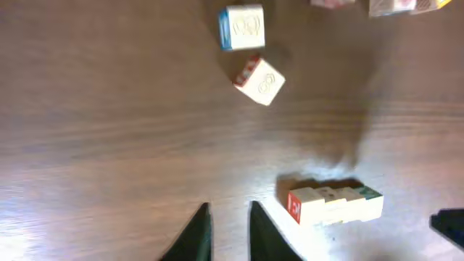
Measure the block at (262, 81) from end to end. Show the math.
Physical span ≈ 3.7 cm
Opposite edges: (244, 69), (277, 92)
Span in the image = √((277 - 244)² + (92 - 69)²) = 40 px
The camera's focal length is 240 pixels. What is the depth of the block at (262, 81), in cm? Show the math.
Depth = focal length × physical span / span in the image = 240 × 3.7 / 40 = 22.2 cm
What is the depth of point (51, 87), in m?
0.189
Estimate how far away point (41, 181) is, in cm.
20.3
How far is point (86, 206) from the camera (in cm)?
22.0
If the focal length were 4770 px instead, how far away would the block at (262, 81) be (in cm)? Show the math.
Depth = focal length × physical span / span in the image = 4770 × 3.7 / 40 = 441.2 cm
